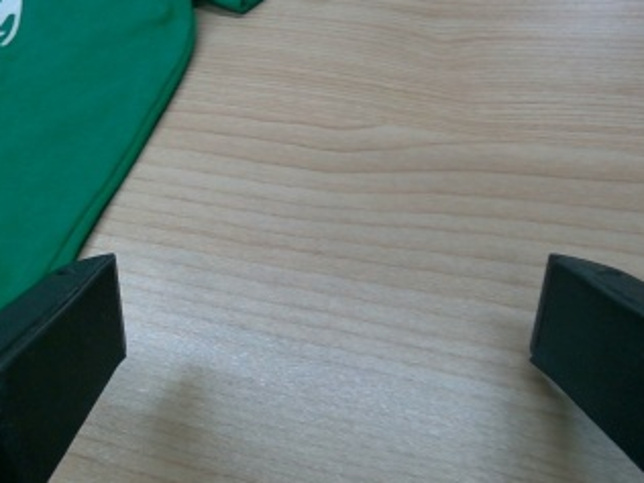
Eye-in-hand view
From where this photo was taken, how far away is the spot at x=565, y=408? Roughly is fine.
4in.
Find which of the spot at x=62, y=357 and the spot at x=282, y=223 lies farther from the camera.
The spot at x=282, y=223.
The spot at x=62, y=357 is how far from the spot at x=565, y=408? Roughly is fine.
4in.
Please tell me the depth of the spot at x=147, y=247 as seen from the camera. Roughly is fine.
5in.
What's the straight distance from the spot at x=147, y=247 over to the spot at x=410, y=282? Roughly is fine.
3in.
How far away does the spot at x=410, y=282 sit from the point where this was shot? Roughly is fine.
5in.
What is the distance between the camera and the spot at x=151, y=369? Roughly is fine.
4in.
